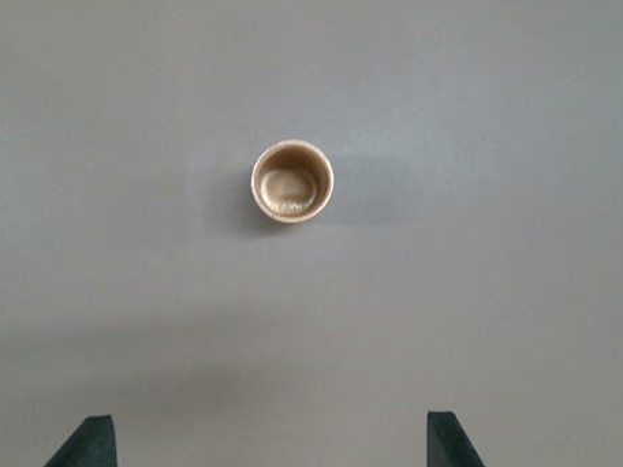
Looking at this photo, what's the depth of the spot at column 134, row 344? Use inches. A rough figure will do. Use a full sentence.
The distance between the lens and the spot at column 134, row 344 is 25 in.
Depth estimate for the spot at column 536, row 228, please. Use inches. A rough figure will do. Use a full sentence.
The camera sees the spot at column 536, row 228 at a depth of 26 in.
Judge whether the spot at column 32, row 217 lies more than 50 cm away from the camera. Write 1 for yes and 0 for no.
1
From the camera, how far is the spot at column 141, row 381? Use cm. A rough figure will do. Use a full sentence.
In this image, the depth of the spot at column 141, row 381 is roughly 64 cm.
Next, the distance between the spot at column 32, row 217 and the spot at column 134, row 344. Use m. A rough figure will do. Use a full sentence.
The real-world distance between the spot at column 32, row 217 and the spot at column 134, row 344 is approximately 0.20 m.
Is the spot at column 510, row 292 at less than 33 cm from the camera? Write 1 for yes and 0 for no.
0
